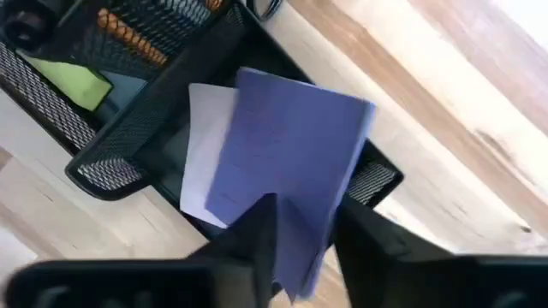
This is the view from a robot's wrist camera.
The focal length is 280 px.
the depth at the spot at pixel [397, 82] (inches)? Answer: 6.3 inches
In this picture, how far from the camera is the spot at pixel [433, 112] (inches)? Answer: 6.3 inches
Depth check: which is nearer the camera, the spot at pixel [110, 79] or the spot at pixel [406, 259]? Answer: The spot at pixel [406, 259]
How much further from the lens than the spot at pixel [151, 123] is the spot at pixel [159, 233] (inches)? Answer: 1.2 inches
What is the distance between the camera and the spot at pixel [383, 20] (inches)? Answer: 6.1 inches
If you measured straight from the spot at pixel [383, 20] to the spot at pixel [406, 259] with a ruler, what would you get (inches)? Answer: 5.6 inches
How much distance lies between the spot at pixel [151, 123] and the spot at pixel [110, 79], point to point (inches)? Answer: 1.8 inches
